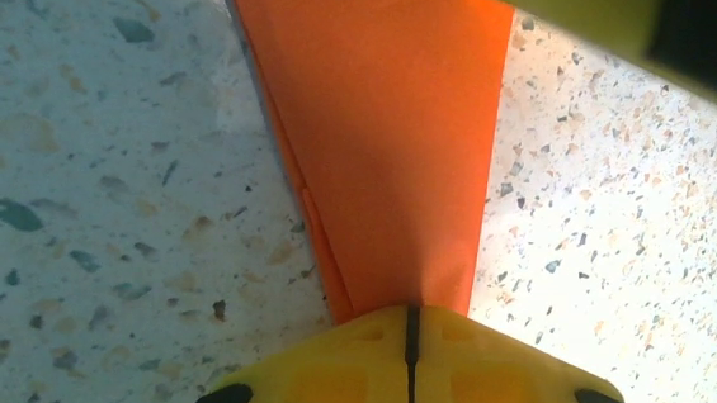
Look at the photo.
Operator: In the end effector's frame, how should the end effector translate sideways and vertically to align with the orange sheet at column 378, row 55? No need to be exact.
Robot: It's 1 cm left and 5 cm up in the gripper's frame.
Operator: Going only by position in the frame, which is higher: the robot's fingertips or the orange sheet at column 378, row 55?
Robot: The orange sheet at column 378, row 55 is higher in the frame.
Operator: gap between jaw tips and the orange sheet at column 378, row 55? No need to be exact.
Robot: I estimate 5 cm.
